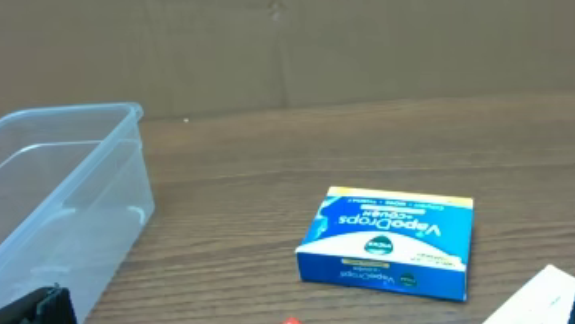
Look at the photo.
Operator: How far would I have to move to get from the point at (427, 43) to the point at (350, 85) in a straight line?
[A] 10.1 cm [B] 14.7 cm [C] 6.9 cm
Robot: A
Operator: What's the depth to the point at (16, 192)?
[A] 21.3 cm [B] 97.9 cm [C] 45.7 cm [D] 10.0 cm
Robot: C
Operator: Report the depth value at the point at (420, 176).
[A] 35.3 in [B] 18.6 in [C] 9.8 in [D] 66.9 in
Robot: B
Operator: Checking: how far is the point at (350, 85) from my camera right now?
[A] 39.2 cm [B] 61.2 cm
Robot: B
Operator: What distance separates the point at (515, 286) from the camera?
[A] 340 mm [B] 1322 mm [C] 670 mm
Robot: A
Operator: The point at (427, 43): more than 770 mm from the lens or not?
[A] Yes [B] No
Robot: B
